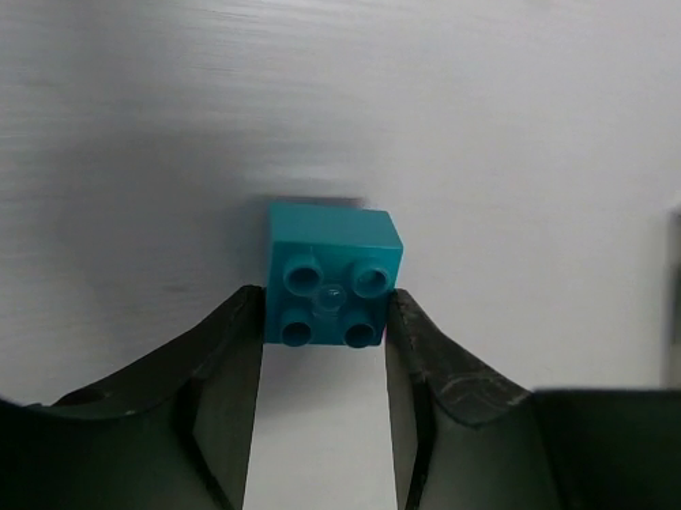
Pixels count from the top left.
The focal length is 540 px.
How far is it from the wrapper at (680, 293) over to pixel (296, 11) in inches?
not in this picture
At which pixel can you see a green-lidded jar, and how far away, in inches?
can't see any green-lidded jar
Point to the lego.
(331, 294)
